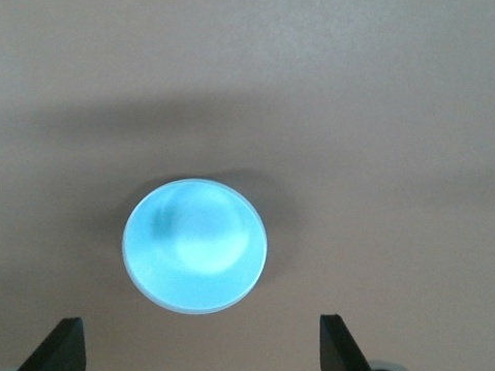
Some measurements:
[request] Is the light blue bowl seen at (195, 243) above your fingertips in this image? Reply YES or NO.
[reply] YES
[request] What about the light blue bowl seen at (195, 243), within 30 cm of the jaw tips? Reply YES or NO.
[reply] YES
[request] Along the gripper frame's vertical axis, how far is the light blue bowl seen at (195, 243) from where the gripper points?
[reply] down by 2.5 cm
